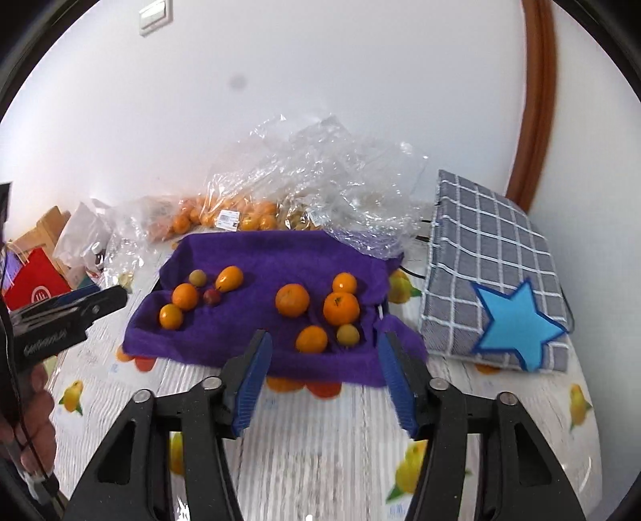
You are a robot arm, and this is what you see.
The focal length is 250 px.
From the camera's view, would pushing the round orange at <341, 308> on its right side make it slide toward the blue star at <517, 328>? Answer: no
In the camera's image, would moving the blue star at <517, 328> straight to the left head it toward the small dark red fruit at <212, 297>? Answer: yes
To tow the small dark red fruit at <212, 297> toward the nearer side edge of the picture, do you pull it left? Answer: yes
